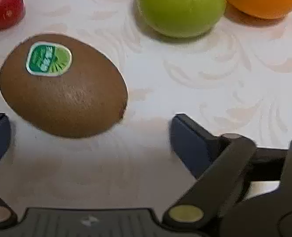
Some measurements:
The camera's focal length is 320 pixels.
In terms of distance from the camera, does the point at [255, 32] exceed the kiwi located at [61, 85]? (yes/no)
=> Yes.
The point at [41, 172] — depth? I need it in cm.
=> 16 centimeters.
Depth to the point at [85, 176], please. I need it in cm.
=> 16 centimeters.
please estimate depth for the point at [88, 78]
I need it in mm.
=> 145 millimeters.
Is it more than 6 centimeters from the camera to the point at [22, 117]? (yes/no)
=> Yes.
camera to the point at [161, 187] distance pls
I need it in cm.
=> 16 centimeters.
